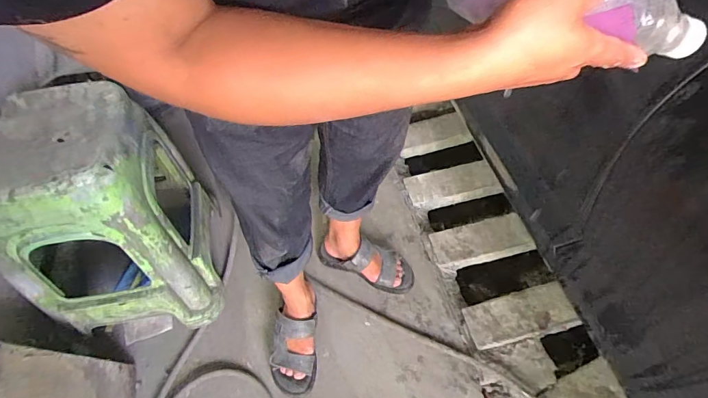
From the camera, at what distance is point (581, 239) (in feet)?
2.40

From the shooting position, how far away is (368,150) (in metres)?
0.73

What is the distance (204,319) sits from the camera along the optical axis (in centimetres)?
98.7

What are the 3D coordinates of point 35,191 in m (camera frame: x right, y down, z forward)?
(-0.506, -0.013, 0.631)

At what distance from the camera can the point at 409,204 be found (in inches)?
49.76

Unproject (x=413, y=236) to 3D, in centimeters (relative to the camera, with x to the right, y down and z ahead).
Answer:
(16.7, 10.8, 117.9)

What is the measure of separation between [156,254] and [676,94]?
0.83m

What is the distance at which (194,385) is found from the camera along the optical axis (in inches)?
36.50

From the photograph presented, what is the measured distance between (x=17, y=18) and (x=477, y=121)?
0.92 metres

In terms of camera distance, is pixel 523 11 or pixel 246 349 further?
pixel 246 349

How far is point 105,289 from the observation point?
3.548ft

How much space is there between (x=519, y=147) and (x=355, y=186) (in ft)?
1.14

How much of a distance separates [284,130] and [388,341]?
0.65m

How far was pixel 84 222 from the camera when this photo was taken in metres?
0.69

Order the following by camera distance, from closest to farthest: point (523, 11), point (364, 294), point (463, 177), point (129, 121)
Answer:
1. point (523, 11)
2. point (129, 121)
3. point (364, 294)
4. point (463, 177)

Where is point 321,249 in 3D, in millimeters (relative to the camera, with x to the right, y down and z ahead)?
(-90, 141, 1139)

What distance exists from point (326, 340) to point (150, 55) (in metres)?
0.86

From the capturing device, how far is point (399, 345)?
100.0 centimetres

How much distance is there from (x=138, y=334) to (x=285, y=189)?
26.83 inches

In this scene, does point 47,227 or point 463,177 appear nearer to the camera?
point 47,227

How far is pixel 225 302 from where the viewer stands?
1.06 meters

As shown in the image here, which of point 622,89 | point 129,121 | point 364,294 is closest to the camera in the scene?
point 622,89

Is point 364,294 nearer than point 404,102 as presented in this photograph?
No
